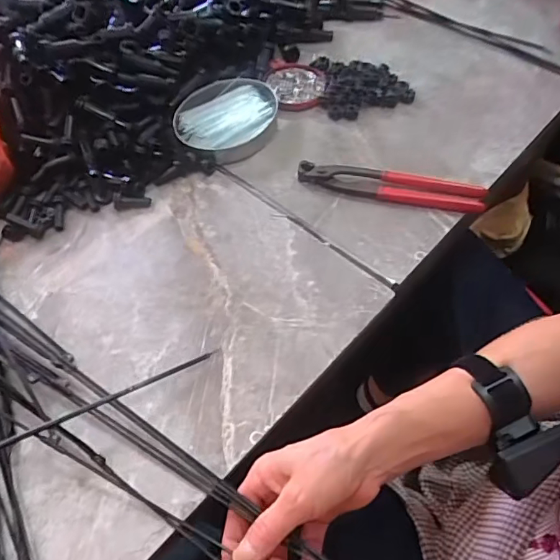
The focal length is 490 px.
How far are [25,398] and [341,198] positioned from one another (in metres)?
0.36

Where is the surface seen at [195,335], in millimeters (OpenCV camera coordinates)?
(-78, 51, 456)

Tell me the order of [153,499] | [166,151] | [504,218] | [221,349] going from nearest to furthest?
1. [153,499]
2. [221,349]
3. [166,151]
4. [504,218]

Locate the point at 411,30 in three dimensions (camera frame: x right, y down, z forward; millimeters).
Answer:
(187, -356, 703)

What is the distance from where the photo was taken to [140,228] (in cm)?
52.7

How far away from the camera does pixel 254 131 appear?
0.60 meters

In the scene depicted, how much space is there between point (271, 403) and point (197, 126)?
1.128 feet

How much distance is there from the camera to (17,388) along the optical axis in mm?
418

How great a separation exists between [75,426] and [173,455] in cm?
8.6

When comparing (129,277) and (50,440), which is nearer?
(50,440)

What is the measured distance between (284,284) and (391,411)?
0.551ft

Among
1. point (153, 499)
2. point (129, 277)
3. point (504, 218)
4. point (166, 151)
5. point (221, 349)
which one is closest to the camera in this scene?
point (153, 499)

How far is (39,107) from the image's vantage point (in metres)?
0.55

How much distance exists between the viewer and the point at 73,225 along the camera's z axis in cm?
53.2

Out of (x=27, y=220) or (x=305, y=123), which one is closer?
(x=27, y=220)

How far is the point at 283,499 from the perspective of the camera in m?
0.34

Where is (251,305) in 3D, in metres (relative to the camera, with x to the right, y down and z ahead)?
(-0.027, 0.025, 0.474)

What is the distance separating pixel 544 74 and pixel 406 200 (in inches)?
11.60

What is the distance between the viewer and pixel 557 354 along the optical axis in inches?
15.14

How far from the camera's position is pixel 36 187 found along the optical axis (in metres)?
0.54

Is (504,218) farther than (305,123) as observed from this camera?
Yes

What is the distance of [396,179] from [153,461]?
37.3 centimetres

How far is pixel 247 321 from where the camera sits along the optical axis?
0.46 metres
